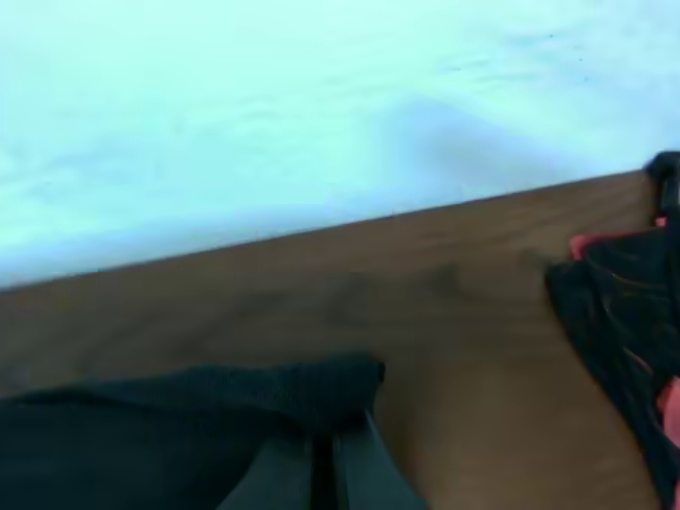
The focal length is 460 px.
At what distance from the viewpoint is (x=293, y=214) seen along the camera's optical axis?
425 millimetres

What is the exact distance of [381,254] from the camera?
41.5cm

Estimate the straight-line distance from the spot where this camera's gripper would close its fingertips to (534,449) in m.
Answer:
0.266

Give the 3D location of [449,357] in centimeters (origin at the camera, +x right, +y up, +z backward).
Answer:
(8.2, -7.7, -35.1)

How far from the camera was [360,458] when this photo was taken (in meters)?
0.064

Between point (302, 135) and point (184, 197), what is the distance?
12.3 cm

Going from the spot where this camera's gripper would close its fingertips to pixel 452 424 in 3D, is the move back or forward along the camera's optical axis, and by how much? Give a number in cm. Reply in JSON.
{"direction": "forward", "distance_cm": 23.0}

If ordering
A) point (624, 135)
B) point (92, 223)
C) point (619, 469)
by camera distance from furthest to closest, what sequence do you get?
point (92, 223) → point (624, 135) → point (619, 469)

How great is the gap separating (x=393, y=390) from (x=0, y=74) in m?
0.347

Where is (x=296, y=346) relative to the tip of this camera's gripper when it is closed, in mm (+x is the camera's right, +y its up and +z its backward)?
(-32, -42, -287)

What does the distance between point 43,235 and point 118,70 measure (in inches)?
8.46

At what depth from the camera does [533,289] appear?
1.202 feet

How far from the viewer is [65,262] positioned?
461 mm

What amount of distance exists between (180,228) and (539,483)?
0.352 metres

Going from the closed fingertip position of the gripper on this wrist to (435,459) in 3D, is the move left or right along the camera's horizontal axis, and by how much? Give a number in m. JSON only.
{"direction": "right", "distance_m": 0.069}

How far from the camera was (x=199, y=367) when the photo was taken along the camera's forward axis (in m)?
0.389

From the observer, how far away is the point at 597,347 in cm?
32.3

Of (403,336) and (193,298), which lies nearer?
(403,336)

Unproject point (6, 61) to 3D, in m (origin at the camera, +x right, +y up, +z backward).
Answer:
(-0.214, 0.124, -0.283)

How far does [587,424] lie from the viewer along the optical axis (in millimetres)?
307

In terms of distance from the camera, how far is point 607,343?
318 mm

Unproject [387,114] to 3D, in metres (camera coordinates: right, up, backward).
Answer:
(0.035, 0.104, -0.341)

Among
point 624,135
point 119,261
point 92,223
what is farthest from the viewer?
point 119,261

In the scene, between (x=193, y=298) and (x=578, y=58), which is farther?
(x=193, y=298)

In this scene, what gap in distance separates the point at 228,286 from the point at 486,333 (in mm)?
231

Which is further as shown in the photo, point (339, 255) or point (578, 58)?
point (339, 255)

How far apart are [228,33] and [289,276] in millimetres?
213
